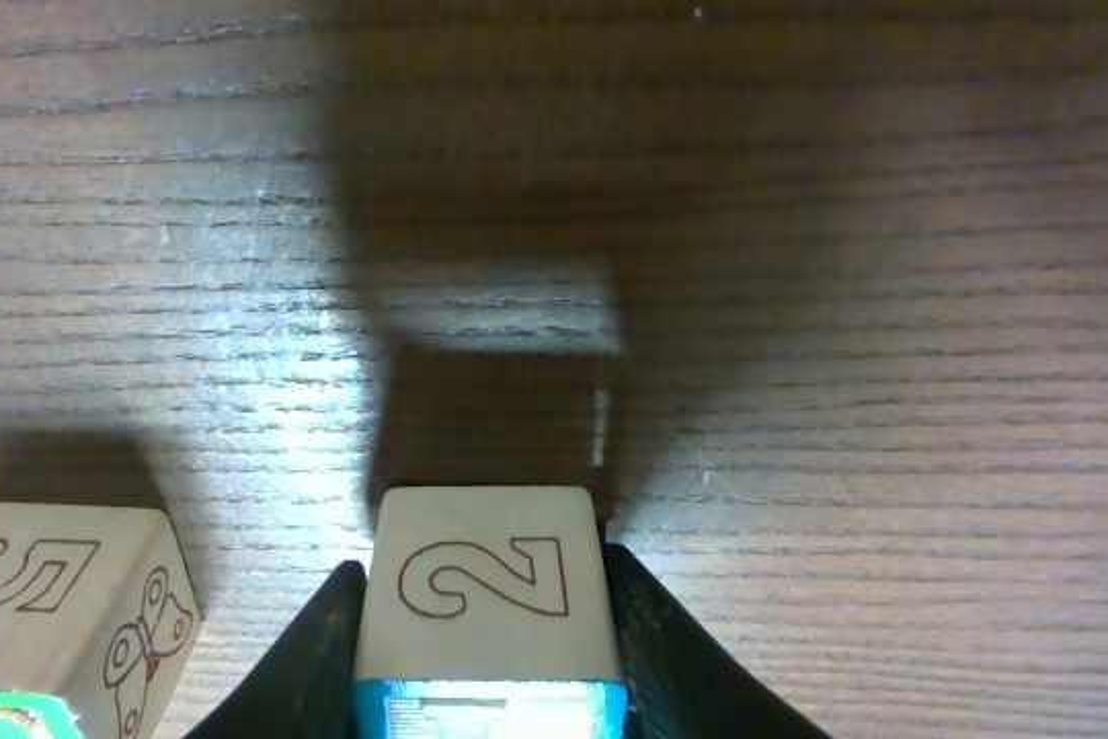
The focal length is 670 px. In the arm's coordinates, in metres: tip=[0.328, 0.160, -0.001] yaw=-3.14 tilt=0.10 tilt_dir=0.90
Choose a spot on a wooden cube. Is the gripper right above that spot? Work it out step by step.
Wooden cube: pixel (31, 639)
Going straight down, the gripper lands at: (468, 557)
Error right in the image ≈ -0.053 m
Error up in the image ≈ 0.006 m (measured in the arm's xy plane; from this camera angle, the point appears below the landing spot)
Image right, in the arm's axes = (cos(yaw), sin(yaw)) = (cos(-3.14), sin(-3.14)) = (-1.000, -0.002)
Image up, in the arm's axes = (-sin(yaw), cos(yaw)) = (0.002, -1.000)
Move = error right × image right + error up × image up = -0.053 × (-1.000, -0.002) + 0.006 × (0.002, -1.000) = (0.053, -0.006) m
Target = tip + move = (0.328, 0.160) + (0.053, -0.006) = (0.381, 0.154) m
Distance to move = √(0.053² + (-0.006)²) = 0.053 m
Lined up (within 0.02 m)? 0.053 ≥ 0.02, so no
